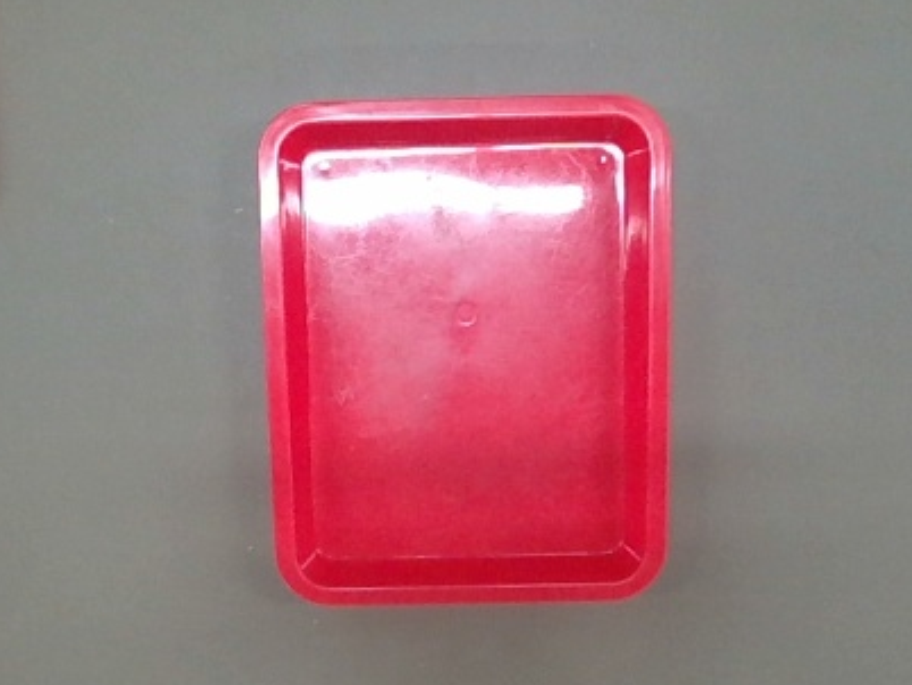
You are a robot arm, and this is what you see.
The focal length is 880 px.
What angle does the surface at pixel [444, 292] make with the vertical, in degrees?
90
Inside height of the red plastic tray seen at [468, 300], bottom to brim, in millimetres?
31
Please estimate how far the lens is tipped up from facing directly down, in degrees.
4
